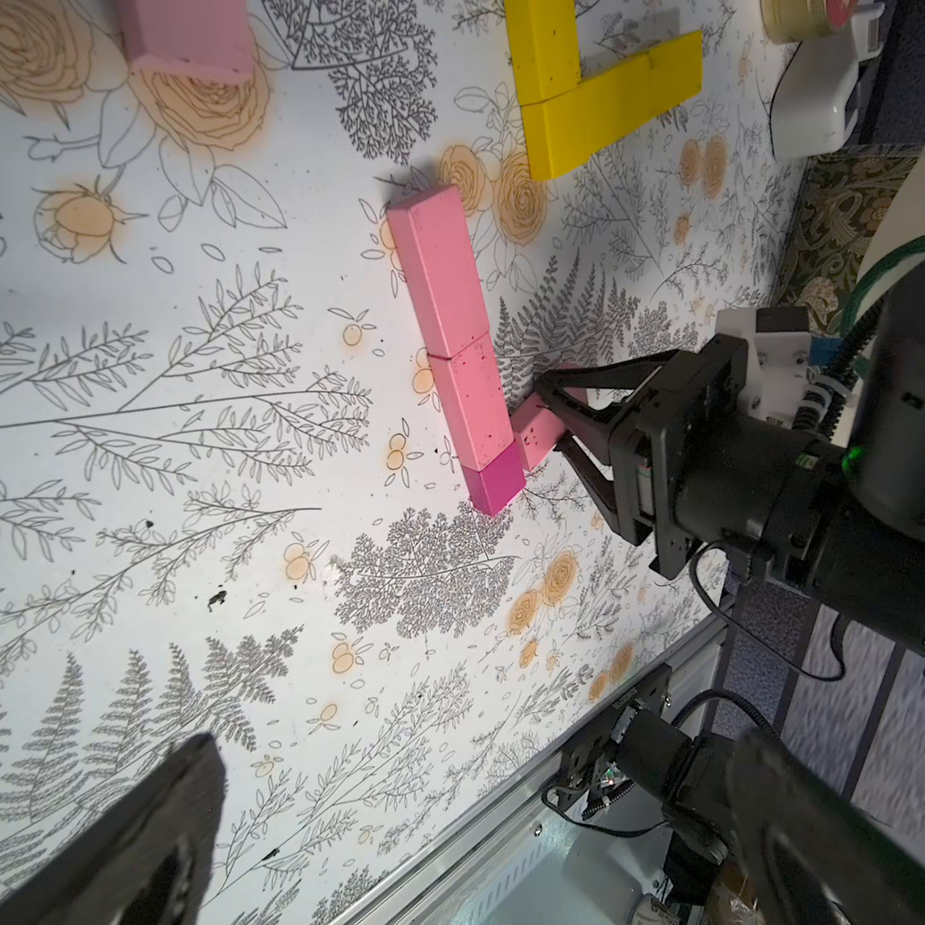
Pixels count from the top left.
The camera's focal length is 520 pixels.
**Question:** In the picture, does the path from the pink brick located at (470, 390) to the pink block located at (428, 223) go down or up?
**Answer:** Up.

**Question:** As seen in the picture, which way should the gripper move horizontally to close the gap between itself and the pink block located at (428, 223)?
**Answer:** Left.

